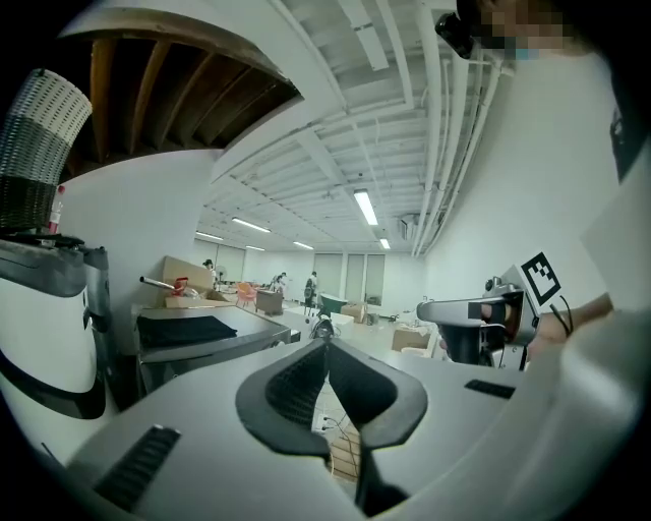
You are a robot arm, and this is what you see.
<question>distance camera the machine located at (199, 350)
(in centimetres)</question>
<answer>34.0</answer>
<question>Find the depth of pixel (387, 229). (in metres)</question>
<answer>4.070</answer>
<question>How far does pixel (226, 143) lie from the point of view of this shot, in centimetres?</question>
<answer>139.1</answer>
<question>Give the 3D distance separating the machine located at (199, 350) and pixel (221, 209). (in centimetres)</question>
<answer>432.6</answer>
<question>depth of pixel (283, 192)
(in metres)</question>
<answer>2.771</answer>
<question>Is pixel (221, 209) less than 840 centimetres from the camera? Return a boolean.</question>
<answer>true</answer>
